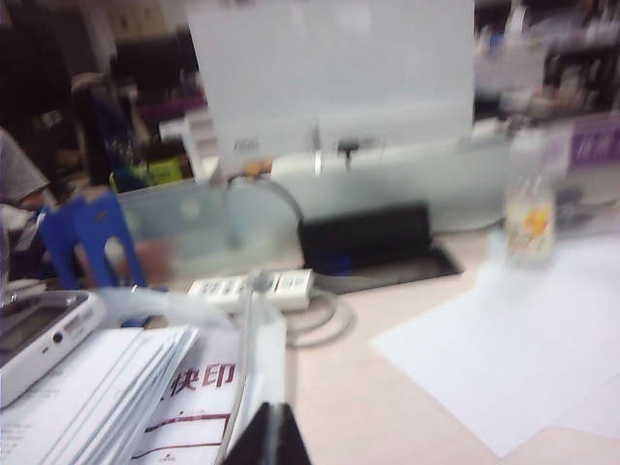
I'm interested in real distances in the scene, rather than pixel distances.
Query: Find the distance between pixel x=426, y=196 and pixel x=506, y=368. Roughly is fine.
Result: Estimated: 36 centimeters.
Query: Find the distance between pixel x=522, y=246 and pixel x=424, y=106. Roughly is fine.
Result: Estimated: 36 centimeters.
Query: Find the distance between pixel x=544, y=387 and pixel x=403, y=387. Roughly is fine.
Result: Estimated: 15 centimeters.
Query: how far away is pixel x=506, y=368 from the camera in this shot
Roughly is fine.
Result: About 50 centimeters.
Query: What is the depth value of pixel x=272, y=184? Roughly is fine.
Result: 75 centimeters, roughly.
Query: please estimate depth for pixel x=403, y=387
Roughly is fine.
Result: Roughly 50 centimeters.
